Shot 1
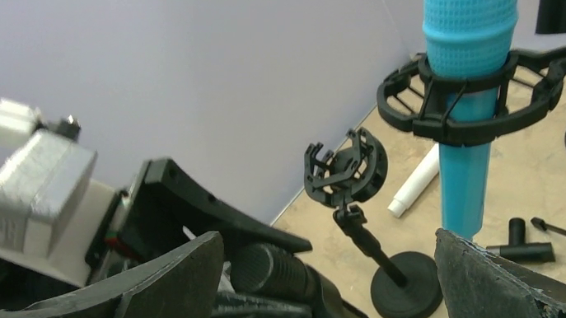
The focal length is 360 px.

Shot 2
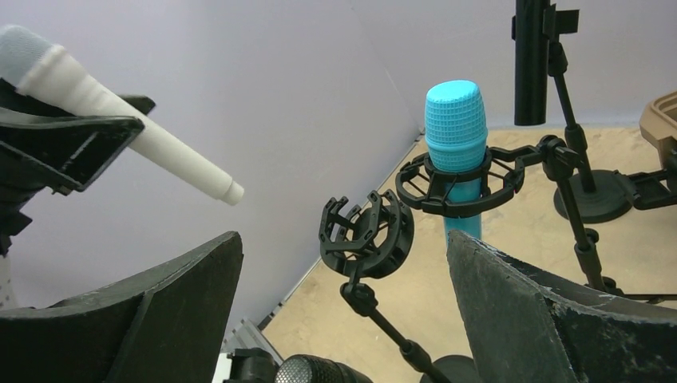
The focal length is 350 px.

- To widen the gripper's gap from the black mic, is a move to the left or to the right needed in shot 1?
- Left
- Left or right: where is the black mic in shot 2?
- Right
